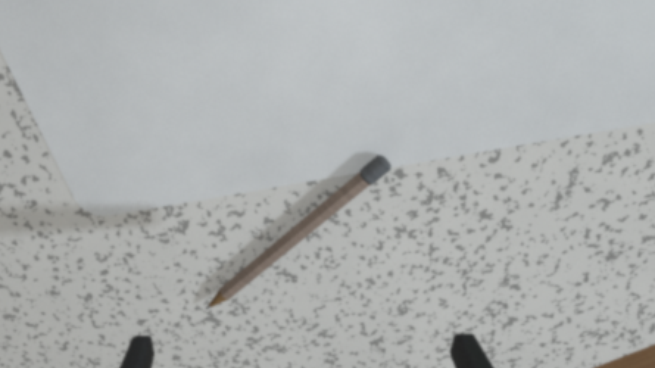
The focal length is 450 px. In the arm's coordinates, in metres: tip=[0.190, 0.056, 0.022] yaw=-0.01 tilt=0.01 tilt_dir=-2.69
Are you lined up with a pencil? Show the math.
Pencil: at (303, 227)
Spot straight below the gripper: (292, 206)
Error right in the image ≈ 0.005 m
Error up in the image ≈ -0.005 m
Image right, in the arm's axes = (cos(yaw), sin(yaw)) = (cos(-0.01), sin(-0.01)) = (1.000, -0.010)
Image up, in the arm's axes = (-sin(yaw), cos(yaw)) = (0.010, 1.000)
Move = error right · image right + error up · image up = 0.005 · (1.000, -0.010) + (-0.005) · (0.010, 1.000) = (0.005, -0.005) m
Goal = tip + move = (0.190, 0.056) + (0.005, -0.005) = (0.195, 0.051) m
Length of the move = √(0.005² + (-0.005)²) = 0.007 m
Lined up (within 0.02 m)? 0.007 < 0.02, so yes
